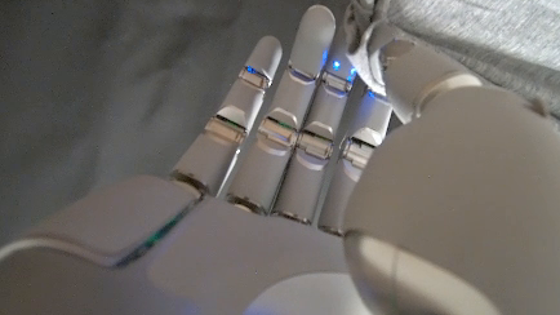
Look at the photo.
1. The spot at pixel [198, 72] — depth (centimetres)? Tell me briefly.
The depth is 33.1 cm.
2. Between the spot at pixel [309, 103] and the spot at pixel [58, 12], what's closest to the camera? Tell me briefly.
Pretty sure it's the spot at pixel [309, 103].
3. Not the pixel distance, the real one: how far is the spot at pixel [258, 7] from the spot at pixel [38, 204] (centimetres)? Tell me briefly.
Best guess: 30.0 cm.
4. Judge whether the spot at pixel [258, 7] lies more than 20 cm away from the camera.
yes
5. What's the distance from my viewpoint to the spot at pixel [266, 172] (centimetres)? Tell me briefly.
Maybe 11.1 cm.
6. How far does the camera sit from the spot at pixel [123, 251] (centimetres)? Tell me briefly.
The camera is 6.0 cm from the spot at pixel [123, 251].
